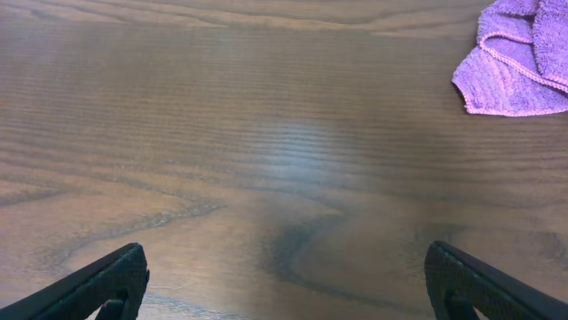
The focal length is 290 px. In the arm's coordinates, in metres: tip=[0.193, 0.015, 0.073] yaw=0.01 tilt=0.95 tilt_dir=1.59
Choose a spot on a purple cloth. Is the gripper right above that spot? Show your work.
Purple cloth: at (509, 80)
Where the gripper would land: (284, 290)
Offset right in the image ≈ 0.187 m
Offset up in the image ≈ 0.158 m
Image right, in the arm's axes = (cos(yaw), sin(yaw)) = (cos(0.01), sin(0.01)) = (1.000, 0.010)
Image up, in the arm's axes = (-sin(yaw), cos(yaw)) = (-0.010, 1.000)
Move = offset right × image right + offset up × image up = 0.187 × (1.000, 0.010) + 0.158 × (-0.010, 1.000) = (0.185, 0.160) m
Target = tip + move = (0.193, 0.015) + (0.185, 0.160) = (0.378, 0.175) m
Length of the move = √(0.185² + 0.160²) = 0.245 m
Lined up (within 0.02 m)? 0.245 ≥ 0.02, so no
